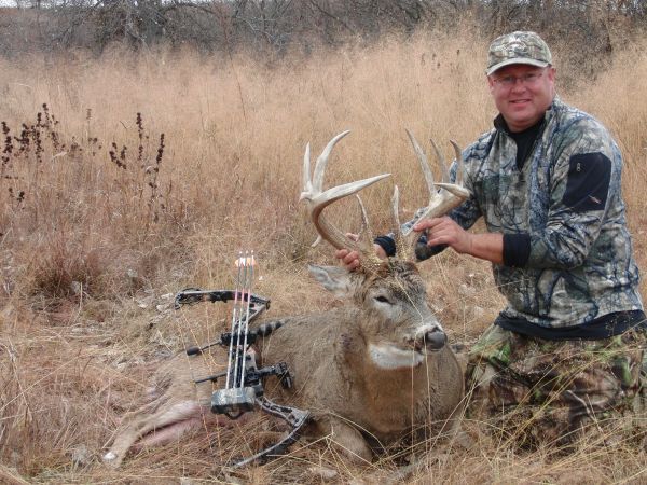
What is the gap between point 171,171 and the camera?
6277 millimetres

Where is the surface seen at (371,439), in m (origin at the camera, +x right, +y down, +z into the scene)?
(0.21, 0.87, 3.26)

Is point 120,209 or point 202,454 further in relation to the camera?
point 120,209

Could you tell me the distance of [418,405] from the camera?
3215mm

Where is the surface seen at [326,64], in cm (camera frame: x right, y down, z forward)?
(4, -244, 1005)

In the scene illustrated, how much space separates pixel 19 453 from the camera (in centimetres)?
289

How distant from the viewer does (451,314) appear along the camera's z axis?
15.1ft

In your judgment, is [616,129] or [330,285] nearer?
[330,285]

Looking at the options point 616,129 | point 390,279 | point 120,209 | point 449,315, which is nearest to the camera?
point 390,279

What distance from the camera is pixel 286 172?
6.28 meters

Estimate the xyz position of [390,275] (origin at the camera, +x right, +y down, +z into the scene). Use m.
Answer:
(0.28, 0.14, 3.02)

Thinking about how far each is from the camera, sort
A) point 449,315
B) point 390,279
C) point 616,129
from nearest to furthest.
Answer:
point 390,279, point 449,315, point 616,129

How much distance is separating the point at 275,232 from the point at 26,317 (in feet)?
6.14

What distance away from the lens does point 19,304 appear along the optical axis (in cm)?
437

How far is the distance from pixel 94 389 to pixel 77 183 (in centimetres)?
268

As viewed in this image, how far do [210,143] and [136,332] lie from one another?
9.59ft

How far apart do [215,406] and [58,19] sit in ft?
49.4

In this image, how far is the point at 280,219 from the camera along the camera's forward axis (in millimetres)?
5574

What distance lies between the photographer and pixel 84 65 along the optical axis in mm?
11852

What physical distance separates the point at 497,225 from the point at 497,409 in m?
0.86

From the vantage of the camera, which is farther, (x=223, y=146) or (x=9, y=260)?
(x=223, y=146)

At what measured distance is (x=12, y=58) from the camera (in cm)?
1367

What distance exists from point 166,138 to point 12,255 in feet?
8.57
